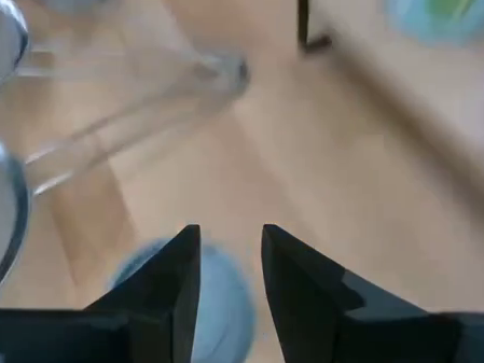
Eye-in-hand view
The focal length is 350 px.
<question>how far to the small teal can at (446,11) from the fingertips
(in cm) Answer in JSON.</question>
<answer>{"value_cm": 16.4}</answer>
